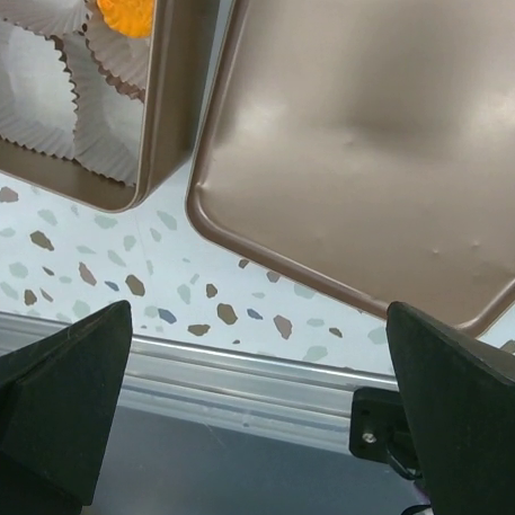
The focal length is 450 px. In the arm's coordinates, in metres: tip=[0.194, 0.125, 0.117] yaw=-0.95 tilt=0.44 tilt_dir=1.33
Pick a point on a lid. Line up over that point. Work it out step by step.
Lid: at (411, 129)
Going straight down, the gripper lands at: (320, 189)
Gap right in the picture ≈ 0.041 m
Gap up in the picture ≈ 0.037 m
Picture right, in the arm's axes = (cos(yaw), sin(yaw)) = (cos(-0.95), sin(-0.95)) = (0.582, -0.813)
Picture up, in the arm's axes = (-sin(yaw), cos(yaw)) = (0.813, 0.582)
Move = gap right · picture right + gap up · picture up = 0.041 · (0.582, -0.813) + 0.037 · (0.813, 0.582) = (0.054, -0.012) m
New position = tip + move = (0.194, 0.125) + (0.054, -0.012) = (0.248, 0.113) m
Distance to move = √(0.054² + (-0.012)²) = 0.055 m
Already lined up (within 0.02 m)? 0.055 ≥ 0.02, so no
